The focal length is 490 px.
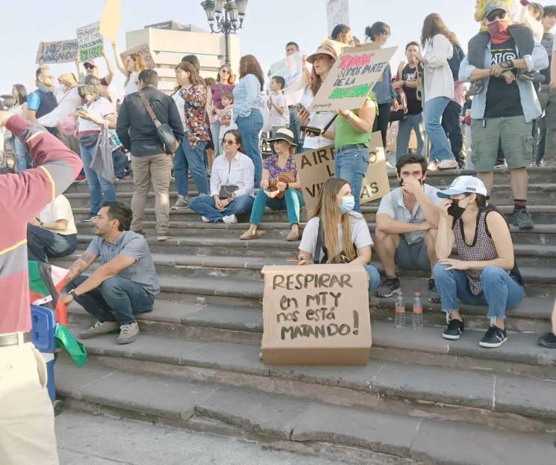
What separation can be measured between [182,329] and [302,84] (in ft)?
15.4

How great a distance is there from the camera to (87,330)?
4.43 metres

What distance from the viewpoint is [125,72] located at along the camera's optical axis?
825 centimetres

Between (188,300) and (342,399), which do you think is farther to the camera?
(188,300)

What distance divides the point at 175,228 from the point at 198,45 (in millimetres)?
65406

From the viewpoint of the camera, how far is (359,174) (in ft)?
15.1

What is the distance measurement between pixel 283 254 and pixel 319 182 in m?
0.86

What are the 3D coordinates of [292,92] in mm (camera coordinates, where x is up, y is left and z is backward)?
(2233, -226, -7789)

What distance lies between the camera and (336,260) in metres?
3.96

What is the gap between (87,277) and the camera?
444 cm

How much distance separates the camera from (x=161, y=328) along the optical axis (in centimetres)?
438

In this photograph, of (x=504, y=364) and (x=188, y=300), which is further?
(x=188, y=300)

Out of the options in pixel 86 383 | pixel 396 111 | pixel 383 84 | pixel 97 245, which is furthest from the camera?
pixel 396 111

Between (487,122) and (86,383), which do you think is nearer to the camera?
(86,383)

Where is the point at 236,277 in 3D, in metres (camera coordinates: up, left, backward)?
(-0.46, 0.42, -5.00)

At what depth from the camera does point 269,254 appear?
5324mm

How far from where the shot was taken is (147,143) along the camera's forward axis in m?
5.82

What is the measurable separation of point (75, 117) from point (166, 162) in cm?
344

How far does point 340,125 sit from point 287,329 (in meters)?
2.14

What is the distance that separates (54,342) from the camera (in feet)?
10.5

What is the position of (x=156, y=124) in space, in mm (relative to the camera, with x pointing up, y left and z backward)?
(1269, 1431, -5742)

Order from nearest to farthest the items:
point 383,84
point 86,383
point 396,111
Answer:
point 86,383, point 383,84, point 396,111

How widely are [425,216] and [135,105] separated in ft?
12.1
